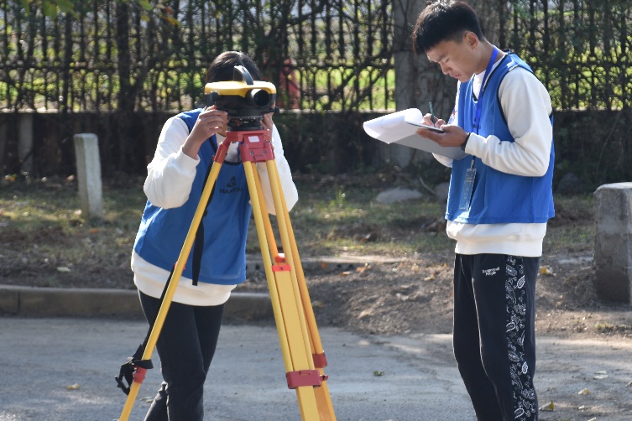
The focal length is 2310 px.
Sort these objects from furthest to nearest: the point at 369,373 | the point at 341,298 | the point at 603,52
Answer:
the point at 603,52, the point at 341,298, the point at 369,373

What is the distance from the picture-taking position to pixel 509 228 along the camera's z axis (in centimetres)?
764

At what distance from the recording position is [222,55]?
8.30m

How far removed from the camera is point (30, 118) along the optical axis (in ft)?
94.4

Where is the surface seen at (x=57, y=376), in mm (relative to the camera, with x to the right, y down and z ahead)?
(-1448, 933, 12913)

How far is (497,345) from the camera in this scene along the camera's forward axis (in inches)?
305

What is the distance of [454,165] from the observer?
8175 mm

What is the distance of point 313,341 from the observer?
772 cm

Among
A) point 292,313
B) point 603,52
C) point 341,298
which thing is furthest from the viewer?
point 603,52

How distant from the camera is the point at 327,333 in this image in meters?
15.6

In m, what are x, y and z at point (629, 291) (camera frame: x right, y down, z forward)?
(2.09, 0.54, 15.39)

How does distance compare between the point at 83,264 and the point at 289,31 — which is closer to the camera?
the point at 83,264

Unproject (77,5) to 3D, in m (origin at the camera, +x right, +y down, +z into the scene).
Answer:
(-2.76, -2.38, 26.72)

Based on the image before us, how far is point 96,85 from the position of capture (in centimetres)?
2829

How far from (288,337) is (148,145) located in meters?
21.1

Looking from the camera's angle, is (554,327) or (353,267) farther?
(353,267)

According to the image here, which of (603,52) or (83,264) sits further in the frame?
(603,52)

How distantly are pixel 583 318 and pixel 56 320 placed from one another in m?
4.02

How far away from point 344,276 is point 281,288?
10338 millimetres

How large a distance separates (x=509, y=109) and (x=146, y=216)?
145 cm

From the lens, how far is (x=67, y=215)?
76.9 ft

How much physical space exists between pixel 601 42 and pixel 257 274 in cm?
770

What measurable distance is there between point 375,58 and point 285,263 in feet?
64.0
